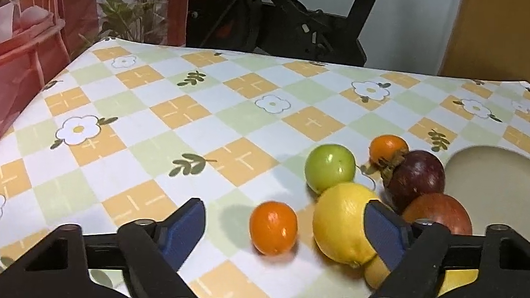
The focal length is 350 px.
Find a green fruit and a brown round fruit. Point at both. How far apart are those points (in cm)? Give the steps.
Green fruit: pixel (329, 164), depth: about 29.4 cm
Brown round fruit: pixel (439, 208), depth: about 22.8 cm
Offset in the image plane: about 7.9 cm
Depth offset = 29.4 - 22.8 = 6.6 cm
Distance = sqrt(offset in the image plane^2 + depth offset^2) = sqrt(7.9^2 + 6.6^2) = 10.3 cm
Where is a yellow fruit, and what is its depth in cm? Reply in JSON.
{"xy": [342, 241], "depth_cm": 22.9}
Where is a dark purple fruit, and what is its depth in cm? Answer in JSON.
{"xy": [414, 175], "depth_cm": 27.4}
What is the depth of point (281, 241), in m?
0.241
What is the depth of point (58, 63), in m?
0.771
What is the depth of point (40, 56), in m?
0.707
